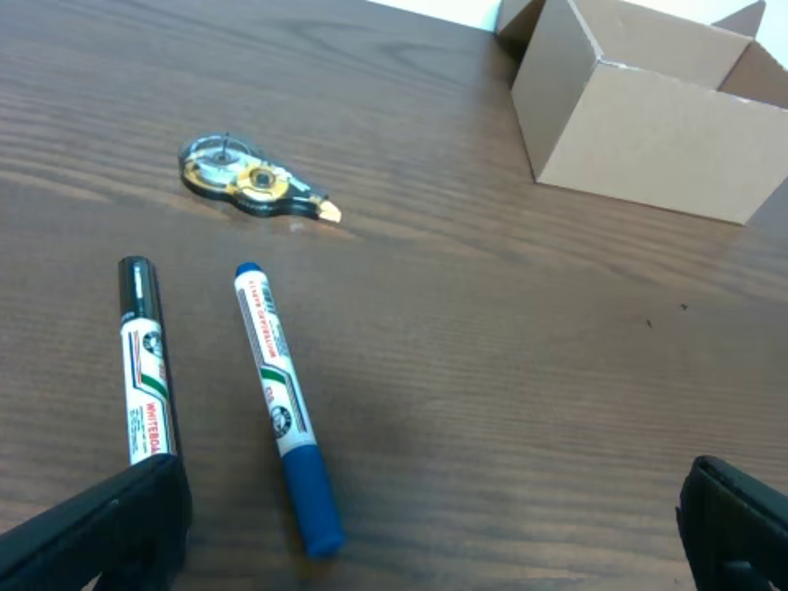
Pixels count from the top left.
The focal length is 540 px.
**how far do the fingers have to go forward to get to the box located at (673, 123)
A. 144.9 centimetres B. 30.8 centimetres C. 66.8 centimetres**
B. 30.8 centimetres

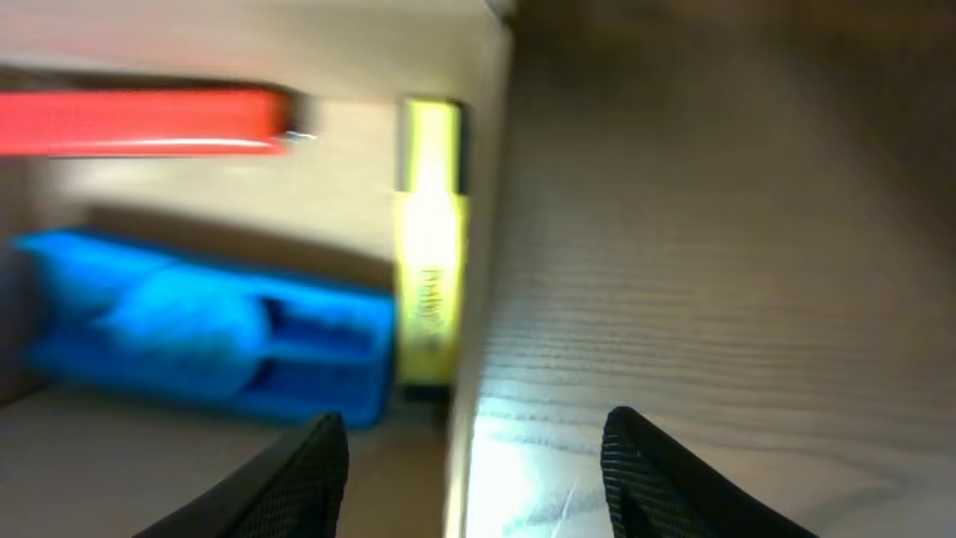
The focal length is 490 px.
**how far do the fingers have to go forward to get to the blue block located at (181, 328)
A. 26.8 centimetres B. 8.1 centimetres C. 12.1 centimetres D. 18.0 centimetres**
B. 8.1 centimetres

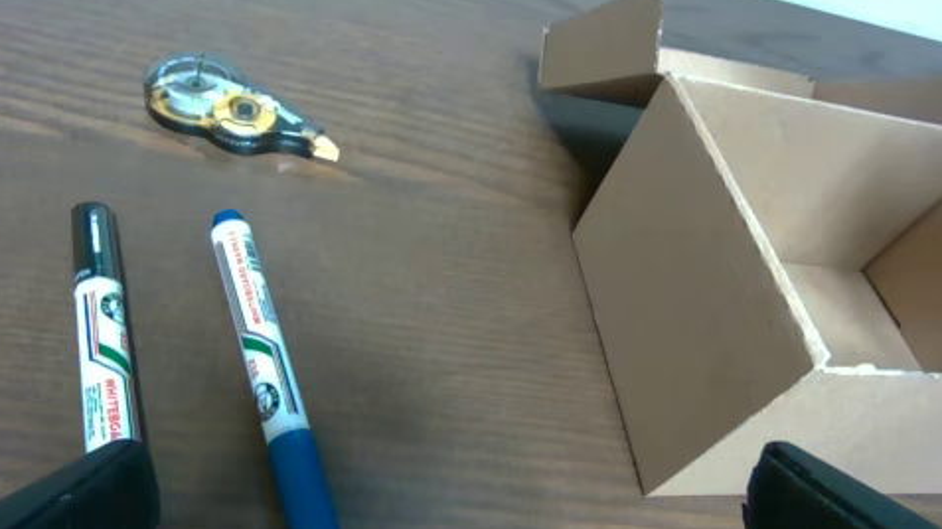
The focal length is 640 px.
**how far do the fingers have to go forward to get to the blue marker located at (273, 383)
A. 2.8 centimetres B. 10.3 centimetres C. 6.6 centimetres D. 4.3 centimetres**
B. 10.3 centimetres

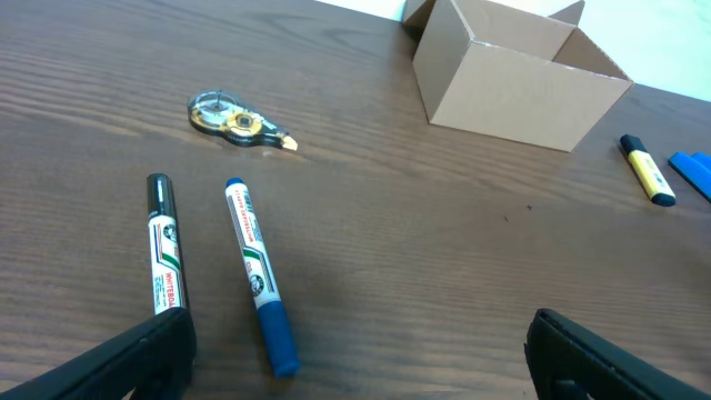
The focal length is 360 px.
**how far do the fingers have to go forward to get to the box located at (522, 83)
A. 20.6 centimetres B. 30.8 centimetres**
B. 30.8 centimetres

